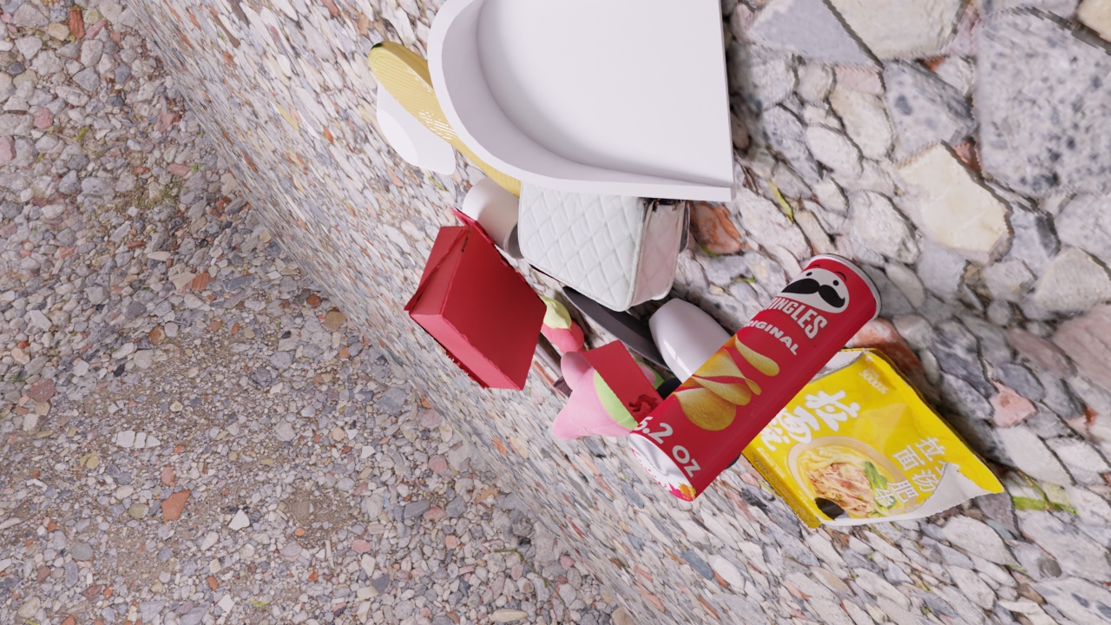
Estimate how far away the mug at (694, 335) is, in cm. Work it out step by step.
Endpoints: (658, 308), (707, 360)
Actual span ≈ 7.7 cm
Span in the image = √((707 − 658)² + (360 − 308)²) = 71 px
Focal length ≈ 800 px
Depth = focal length × actual span ÷ span in the image = 800 × 7.7 ÷ 71 = 86.8 cm
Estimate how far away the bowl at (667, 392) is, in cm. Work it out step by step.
Endpoints: (663, 380), (729, 467)
Actual span ≈ 12.9 cm
Span in the image = √((729 − 663)² + (467 − 380)²) = 109 px
Depth = focal length × actual span ÷ span in the image = 800 × 12.9 ÷ 109 = 94.7 cm
